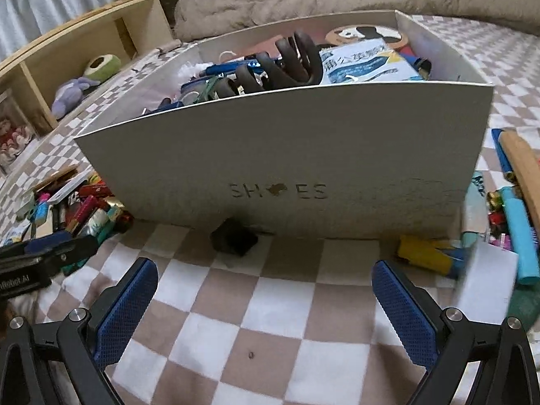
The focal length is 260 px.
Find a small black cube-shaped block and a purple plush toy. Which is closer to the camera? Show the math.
Small black cube-shaped block: pixel (232, 237), depth ≈ 17.9 cm
Purple plush toy: pixel (69, 93), depth ≈ 60.4 cm
Depths: 17.9 < 60.4
Closer: small black cube-shaped block
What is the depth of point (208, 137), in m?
0.138
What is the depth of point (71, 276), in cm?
19.6
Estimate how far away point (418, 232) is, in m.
0.149
